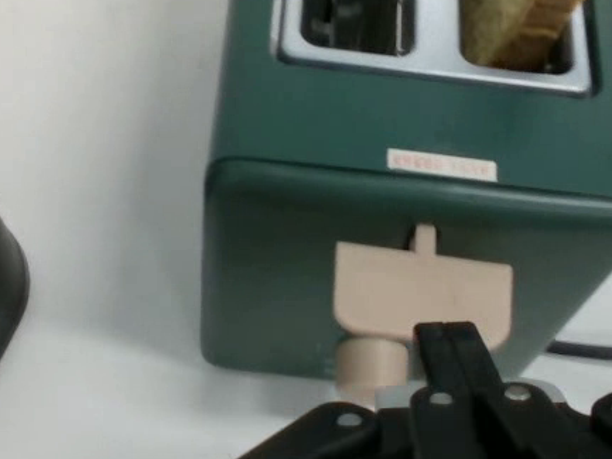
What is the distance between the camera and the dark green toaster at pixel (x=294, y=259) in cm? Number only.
27.0
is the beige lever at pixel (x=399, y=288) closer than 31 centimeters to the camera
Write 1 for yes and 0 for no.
1
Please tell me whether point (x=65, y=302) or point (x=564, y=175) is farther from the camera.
point (x=65, y=302)
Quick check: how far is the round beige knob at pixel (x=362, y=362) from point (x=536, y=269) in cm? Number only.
6.8
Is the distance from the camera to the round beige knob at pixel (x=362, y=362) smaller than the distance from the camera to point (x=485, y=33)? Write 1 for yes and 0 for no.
1
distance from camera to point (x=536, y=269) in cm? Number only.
26.3
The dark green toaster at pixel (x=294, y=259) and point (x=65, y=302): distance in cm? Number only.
16.1
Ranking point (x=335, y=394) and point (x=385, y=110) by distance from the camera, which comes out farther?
point (x=335, y=394)
